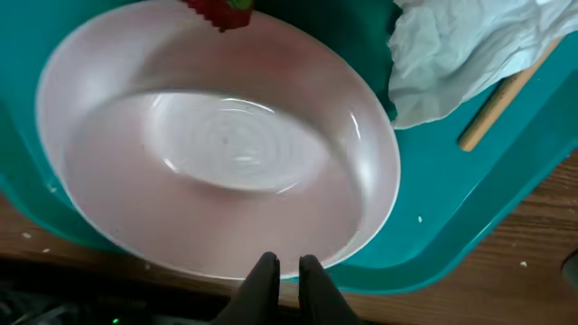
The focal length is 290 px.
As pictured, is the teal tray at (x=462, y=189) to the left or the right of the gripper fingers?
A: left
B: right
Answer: B: right
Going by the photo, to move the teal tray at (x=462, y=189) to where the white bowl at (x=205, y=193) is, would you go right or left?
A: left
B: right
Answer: A: left
